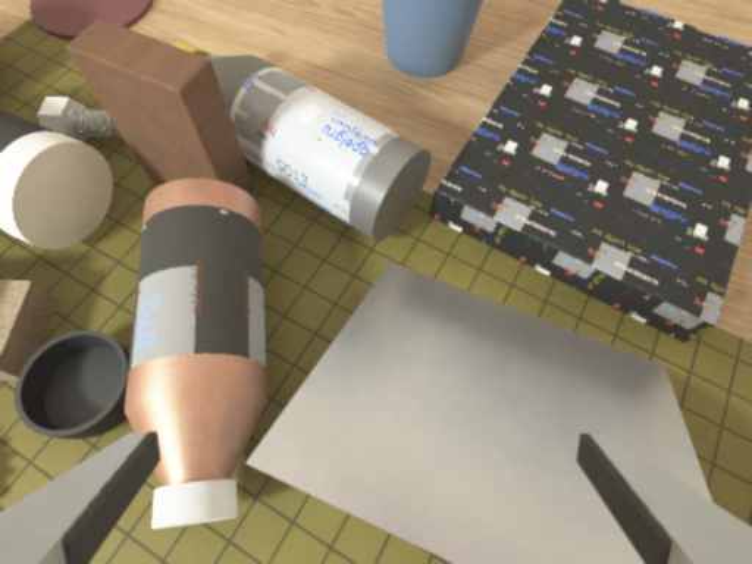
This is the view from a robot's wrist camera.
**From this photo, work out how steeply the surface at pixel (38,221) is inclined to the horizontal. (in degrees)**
90

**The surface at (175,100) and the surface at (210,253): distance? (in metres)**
0.07

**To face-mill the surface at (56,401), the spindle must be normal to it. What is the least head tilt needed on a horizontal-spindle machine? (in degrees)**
90

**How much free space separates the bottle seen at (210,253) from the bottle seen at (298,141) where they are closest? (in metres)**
0.02

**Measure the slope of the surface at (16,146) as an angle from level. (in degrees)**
7

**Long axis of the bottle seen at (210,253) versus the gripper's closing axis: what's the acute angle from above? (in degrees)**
82

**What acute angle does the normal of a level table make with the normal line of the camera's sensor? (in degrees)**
26

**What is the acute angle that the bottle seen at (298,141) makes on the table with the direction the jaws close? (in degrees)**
36

